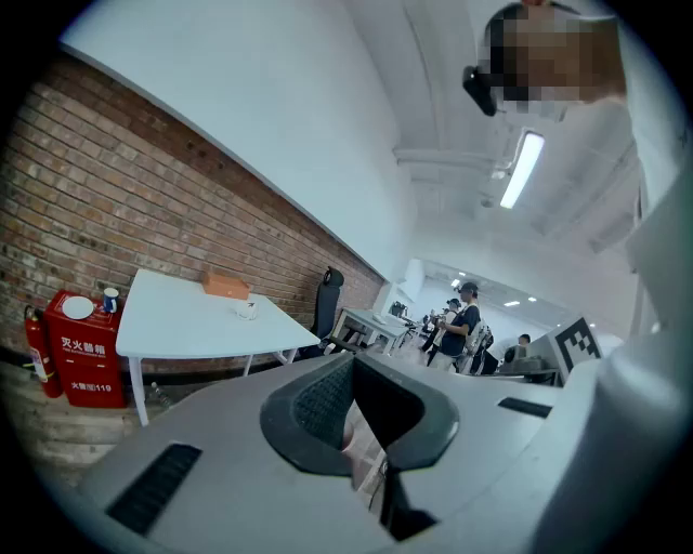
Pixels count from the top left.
Q: In this picture, how far from the camera is the surface at column 409, row 271? Answer in a sentence.
A: The photo places the surface at column 409, row 271 at a depth of 3.60 m.
Q: Would you say the surface at column 347, row 186 lies more than 2 m from where the camera is? Return a boolean.
A: false
Q: From the camera, how far is the surface at column 302, row 197? Answer in a sentence.
A: Along the camera's viewing axis, the surface at column 302, row 197 is 0.99 m out.
Q: Answer this for the image: the surface at column 454, row 192 closer to the camera than the surface at column 329, row 302? Return a boolean.
A: false
